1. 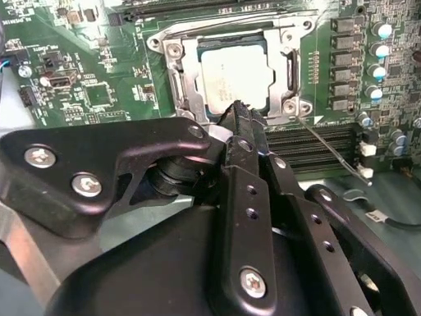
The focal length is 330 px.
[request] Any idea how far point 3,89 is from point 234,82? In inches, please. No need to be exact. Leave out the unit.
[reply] 6
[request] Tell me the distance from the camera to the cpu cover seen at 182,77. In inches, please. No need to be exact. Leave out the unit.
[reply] 8
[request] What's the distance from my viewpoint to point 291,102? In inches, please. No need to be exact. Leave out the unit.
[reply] 8
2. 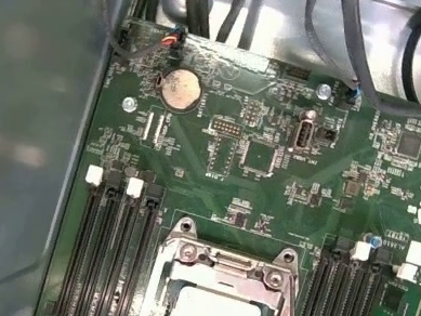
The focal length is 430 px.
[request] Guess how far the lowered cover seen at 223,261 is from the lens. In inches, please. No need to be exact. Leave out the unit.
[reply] 8
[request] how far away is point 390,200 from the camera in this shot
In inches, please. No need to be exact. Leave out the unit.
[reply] 9
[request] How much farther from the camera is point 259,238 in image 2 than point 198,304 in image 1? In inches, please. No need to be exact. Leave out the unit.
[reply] 6
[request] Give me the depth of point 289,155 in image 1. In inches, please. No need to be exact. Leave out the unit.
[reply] 10
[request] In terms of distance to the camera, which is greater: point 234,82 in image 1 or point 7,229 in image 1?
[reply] point 234,82 in image 1
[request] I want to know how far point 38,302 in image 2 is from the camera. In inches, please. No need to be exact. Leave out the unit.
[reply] 9
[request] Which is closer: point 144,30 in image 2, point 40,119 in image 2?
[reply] point 40,119 in image 2
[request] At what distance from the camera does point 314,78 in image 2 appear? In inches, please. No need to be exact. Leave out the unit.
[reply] 9
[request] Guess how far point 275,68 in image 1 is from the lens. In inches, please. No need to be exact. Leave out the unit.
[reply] 8
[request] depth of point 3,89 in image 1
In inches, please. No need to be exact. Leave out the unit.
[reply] 9
